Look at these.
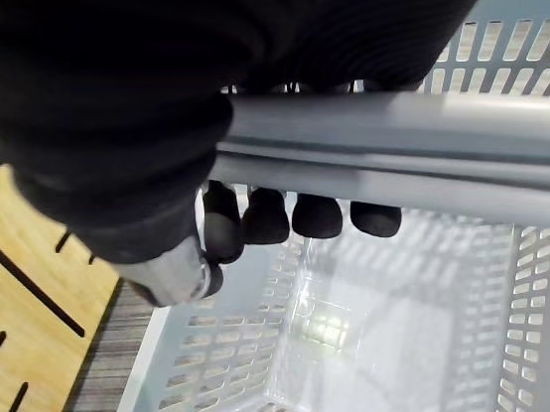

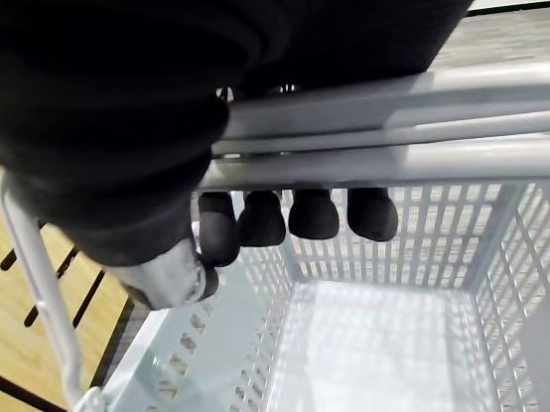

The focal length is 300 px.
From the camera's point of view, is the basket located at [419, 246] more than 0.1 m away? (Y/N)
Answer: Y
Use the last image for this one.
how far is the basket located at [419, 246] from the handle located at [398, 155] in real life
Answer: About 0.263 m apart.
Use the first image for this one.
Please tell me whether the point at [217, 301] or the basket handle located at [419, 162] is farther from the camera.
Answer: The point at [217, 301], I'd say.
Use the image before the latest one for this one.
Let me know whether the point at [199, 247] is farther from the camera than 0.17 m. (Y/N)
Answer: N
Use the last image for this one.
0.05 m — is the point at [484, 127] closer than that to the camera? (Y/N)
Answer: N
